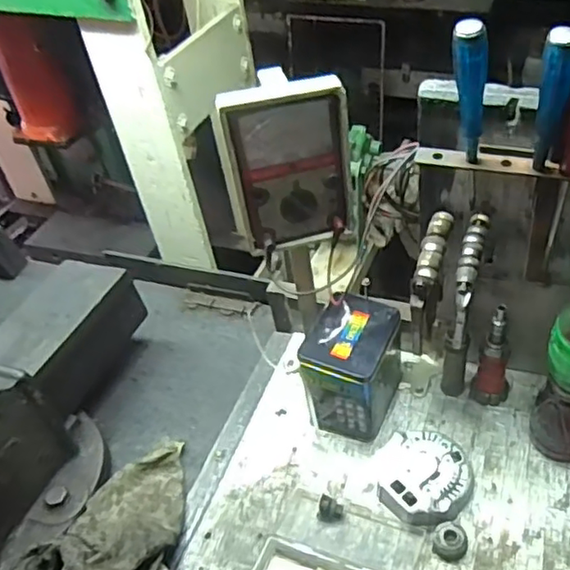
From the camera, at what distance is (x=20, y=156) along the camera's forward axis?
176.6 cm

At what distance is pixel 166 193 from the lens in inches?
44.81

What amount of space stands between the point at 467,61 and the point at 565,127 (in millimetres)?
108

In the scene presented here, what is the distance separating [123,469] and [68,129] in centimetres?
78.9

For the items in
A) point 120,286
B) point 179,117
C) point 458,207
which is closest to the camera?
point 458,207

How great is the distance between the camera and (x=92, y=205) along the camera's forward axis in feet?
5.373

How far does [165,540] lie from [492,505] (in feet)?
1.222

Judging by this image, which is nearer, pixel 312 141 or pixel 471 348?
pixel 312 141

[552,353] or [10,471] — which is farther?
[10,471]

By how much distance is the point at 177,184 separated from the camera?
3.669ft

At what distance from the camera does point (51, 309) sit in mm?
888

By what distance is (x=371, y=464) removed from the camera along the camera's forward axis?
0.735m

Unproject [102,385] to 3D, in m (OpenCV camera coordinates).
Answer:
(-0.260, 0.147, 0.933)

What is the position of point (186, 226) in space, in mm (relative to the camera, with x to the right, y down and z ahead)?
(-176, -108, 1182)

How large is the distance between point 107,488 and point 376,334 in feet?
1.257

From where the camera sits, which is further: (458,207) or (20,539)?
(20,539)

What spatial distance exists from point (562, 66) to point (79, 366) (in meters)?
0.699

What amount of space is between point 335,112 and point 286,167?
76mm

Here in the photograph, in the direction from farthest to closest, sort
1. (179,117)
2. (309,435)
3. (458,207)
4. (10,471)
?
(179,117)
(309,435)
(10,471)
(458,207)

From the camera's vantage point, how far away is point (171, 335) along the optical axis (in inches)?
40.77

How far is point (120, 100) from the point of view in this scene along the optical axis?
104.6cm

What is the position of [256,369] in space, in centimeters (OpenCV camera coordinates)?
(-3.7, 12.3, 89.4)

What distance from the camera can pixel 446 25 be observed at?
2.573m
